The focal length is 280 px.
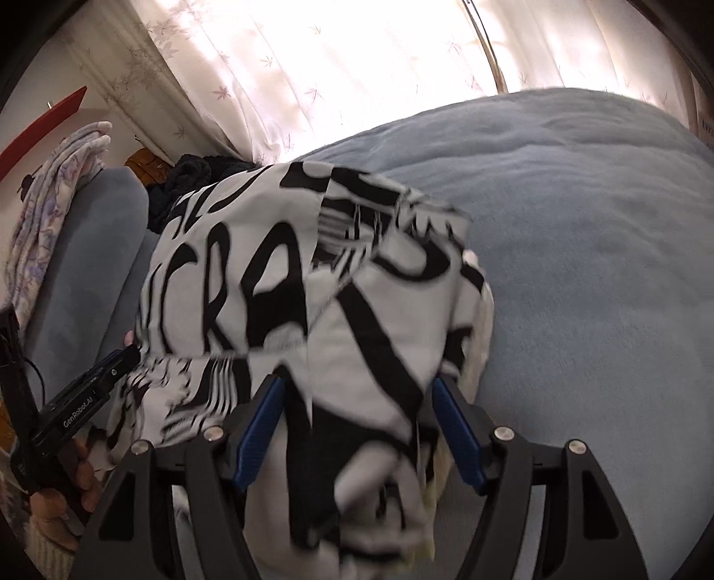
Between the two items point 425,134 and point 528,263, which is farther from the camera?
point 425,134

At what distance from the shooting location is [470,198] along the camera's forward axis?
1.023 ft

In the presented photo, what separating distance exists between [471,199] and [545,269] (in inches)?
5.64

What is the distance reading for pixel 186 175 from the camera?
770mm

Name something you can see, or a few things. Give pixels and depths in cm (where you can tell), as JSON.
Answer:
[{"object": "garment", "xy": [313, 286]}, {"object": "bed cover", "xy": [580, 223], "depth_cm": 21.4}]

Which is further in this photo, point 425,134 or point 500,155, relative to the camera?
point 425,134

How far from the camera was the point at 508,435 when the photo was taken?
0.229 feet

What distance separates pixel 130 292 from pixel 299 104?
30.88 inches

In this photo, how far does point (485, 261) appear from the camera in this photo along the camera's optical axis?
0.252 metres

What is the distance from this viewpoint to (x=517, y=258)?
23.6 centimetres

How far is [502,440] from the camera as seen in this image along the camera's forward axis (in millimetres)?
68

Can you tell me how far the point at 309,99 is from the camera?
28.26 inches

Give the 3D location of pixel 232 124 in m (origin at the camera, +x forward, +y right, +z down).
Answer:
(0.774, -0.468, -0.681)

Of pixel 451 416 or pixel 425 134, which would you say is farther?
pixel 425 134

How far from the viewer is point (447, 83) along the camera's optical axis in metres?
0.598

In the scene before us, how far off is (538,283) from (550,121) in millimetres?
428

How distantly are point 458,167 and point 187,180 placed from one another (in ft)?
2.943

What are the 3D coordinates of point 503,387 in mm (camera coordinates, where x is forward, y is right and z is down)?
(186, 113, 63)
